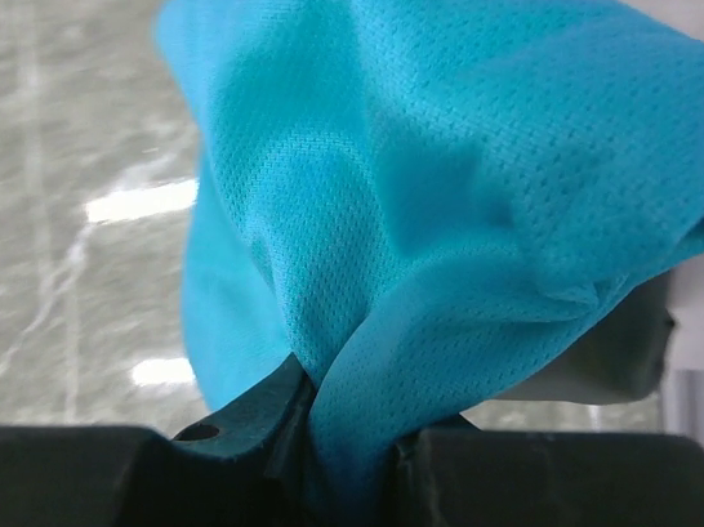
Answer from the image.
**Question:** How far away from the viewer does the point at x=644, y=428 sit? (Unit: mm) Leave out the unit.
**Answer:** 306

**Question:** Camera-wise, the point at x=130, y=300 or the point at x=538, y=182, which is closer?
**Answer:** point at x=538, y=182

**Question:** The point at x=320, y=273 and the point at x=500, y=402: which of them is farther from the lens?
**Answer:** point at x=500, y=402

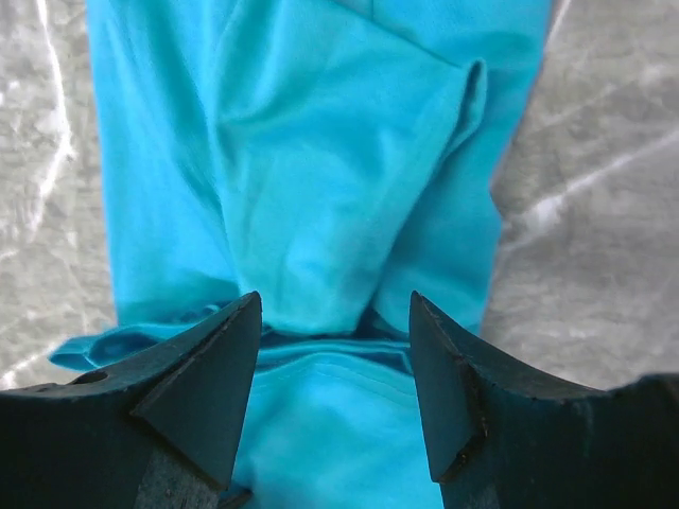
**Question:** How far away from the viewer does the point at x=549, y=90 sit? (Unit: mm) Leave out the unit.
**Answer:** 174

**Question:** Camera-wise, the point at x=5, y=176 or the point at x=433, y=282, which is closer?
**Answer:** point at x=433, y=282

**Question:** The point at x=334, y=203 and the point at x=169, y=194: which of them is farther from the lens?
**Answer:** point at x=169, y=194

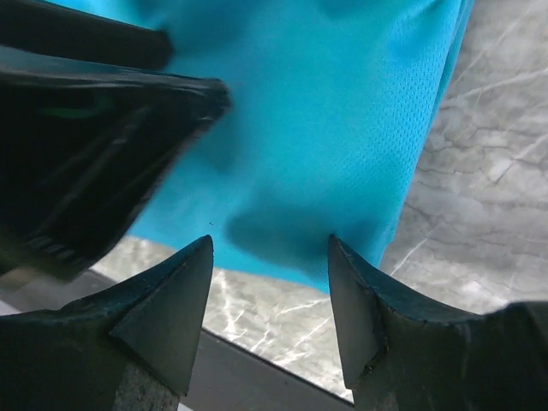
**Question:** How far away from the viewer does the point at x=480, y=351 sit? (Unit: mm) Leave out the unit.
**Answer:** 40

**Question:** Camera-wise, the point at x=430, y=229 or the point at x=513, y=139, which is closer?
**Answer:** point at x=513, y=139

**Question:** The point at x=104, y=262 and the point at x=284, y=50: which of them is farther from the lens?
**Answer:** point at x=104, y=262

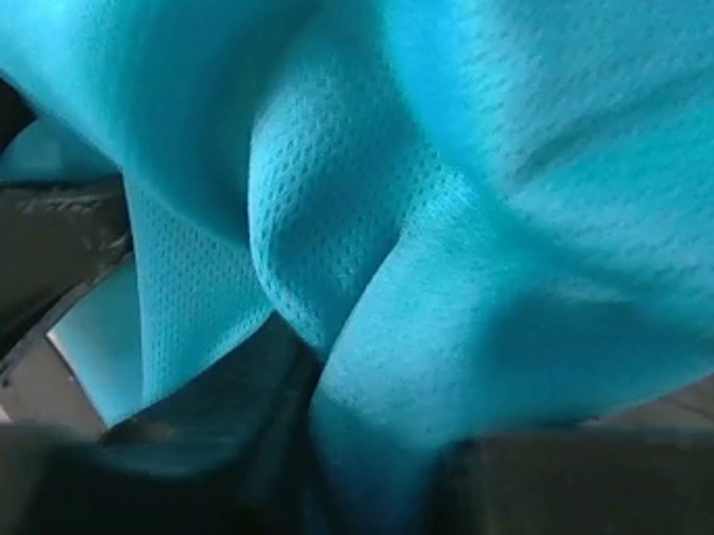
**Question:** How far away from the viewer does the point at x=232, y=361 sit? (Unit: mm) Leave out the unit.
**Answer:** 100

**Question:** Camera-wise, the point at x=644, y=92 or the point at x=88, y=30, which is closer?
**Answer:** point at x=644, y=92

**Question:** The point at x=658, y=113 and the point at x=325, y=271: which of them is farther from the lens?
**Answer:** point at x=325, y=271

